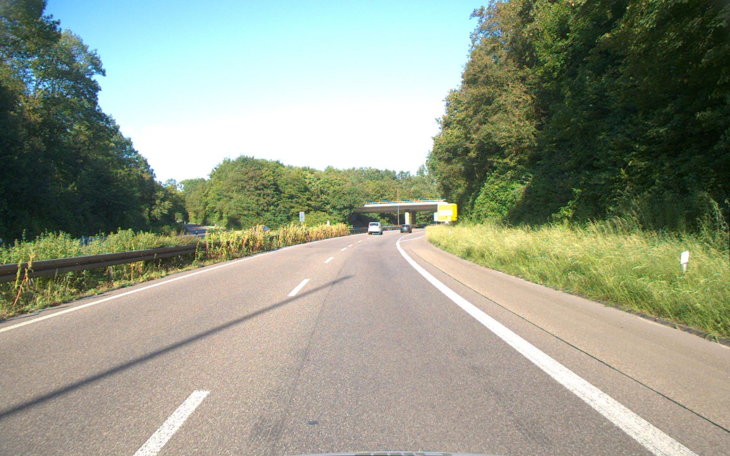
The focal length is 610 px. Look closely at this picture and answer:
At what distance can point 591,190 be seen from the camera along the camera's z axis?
24748 millimetres

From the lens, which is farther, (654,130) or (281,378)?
(654,130)

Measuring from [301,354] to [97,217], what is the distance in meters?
64.2

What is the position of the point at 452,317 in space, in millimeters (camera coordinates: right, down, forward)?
(1383, 1512, 10419)

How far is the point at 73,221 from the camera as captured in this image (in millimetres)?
57140

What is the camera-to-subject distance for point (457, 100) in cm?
5760

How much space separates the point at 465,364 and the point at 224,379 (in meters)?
2.65

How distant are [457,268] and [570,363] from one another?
15.2 m

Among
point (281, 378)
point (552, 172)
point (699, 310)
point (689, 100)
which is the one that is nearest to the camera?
point (281, 378)

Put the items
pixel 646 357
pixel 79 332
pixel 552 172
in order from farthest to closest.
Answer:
pixel 552 172, pixel 79 332, pixel 646 357

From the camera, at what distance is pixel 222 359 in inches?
279

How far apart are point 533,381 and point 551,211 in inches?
984

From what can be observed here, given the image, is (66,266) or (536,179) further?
(536,179)

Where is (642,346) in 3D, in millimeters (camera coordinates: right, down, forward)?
(3531, 1509, 7972)

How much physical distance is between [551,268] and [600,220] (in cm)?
553

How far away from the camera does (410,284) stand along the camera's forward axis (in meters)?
16.2

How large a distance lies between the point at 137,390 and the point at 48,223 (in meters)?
52.9

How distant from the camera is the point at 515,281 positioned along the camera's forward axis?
17155 mm

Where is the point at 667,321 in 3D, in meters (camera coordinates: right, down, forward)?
(4.89, 1.52, 10.12)

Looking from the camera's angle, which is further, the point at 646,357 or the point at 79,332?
the point at 79,332

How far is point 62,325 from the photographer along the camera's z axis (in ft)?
30.5

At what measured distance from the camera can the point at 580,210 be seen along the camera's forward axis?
1016 inches

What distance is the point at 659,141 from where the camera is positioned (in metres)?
19.8
